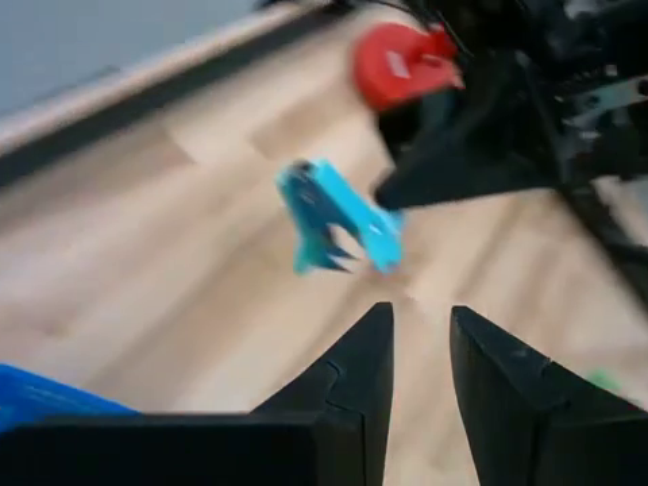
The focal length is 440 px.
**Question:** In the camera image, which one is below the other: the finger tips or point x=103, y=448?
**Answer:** point x=103, y=448

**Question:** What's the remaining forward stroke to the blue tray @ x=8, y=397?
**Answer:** 96 mm

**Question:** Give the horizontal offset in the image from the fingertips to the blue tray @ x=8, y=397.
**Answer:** left 213 mm

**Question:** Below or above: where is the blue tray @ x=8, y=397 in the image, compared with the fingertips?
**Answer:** below

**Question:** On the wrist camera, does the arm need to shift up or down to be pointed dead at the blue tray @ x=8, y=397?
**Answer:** down

